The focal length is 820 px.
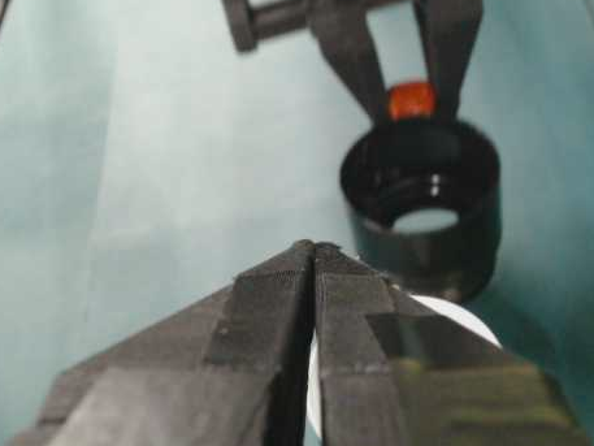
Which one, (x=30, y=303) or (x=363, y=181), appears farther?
(x=30, y=303)

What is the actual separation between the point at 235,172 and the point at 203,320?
44.6 cm

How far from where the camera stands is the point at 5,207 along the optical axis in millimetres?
570

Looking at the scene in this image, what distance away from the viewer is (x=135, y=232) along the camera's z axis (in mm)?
516

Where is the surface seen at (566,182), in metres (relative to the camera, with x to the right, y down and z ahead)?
(0.150, -0.023, 0.447)

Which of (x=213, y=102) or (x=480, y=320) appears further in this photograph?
(x=213, y=102)

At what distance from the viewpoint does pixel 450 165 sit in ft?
1.219

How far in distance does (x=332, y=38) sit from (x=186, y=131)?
236 millimetres

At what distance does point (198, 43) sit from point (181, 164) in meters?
0.139

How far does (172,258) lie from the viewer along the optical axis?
0.491 meters

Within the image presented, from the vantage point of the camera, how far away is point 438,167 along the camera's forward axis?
0.377 metres

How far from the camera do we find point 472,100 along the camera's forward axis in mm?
515

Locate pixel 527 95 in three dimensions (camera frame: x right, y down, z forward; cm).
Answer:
(14.3, -8.0, 50.4)

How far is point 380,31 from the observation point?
59.3cm

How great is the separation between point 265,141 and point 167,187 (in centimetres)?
7.1

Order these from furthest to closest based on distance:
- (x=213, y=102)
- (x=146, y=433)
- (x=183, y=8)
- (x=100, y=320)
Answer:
(x=183, y=8), (x=213, y=102), (x=100, y=320), (x=146, y=433)

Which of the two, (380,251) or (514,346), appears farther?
(514,346)

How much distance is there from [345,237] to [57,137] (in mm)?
259

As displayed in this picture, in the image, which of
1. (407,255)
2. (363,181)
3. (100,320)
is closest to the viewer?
(407,255)

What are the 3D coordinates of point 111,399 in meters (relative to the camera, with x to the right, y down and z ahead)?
(-0.015, 0.014, 0.064)

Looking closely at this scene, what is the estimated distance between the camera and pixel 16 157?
60.7 cm

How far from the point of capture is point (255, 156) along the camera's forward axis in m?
0.534

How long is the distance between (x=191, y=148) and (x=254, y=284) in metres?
0.467
